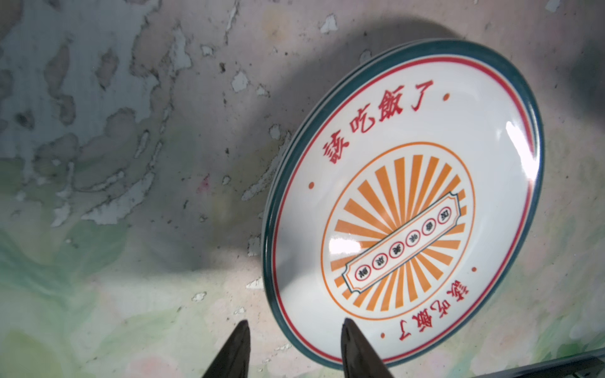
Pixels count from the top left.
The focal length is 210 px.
- In the camera on the hand, the round plate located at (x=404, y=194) is how much up or down from the gripper center line?
- up by 3.6 centimetres
- What left-right shift would put the TCP in line with the round plate?
- right by 6.3 centimetres
- How far in front of the end effector tip, along its axis, is the round plate?
- 5.0 centimetres
